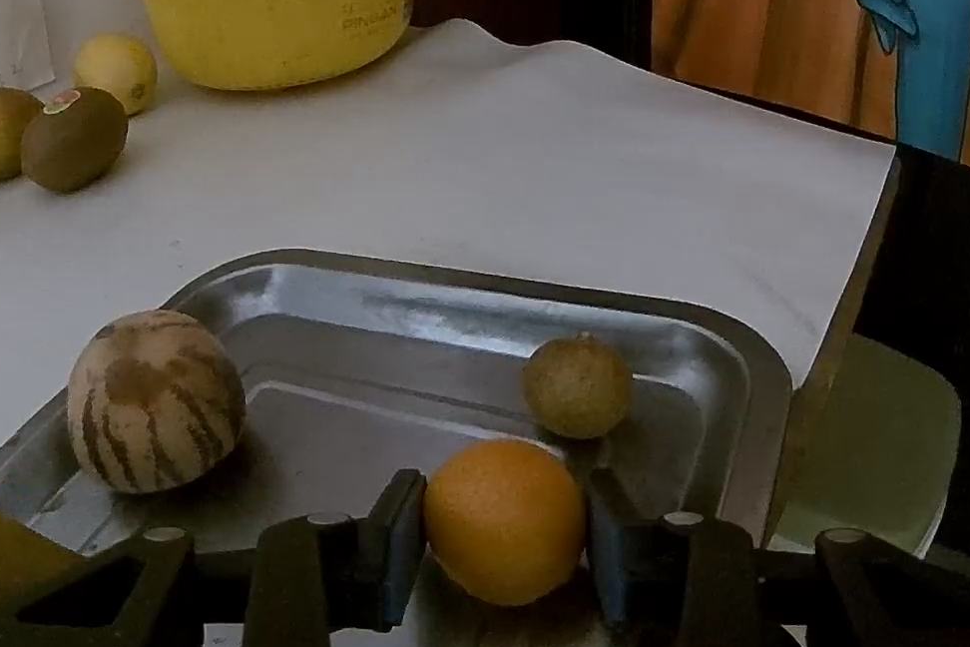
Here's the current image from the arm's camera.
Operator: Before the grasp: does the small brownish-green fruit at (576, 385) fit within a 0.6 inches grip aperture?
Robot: No
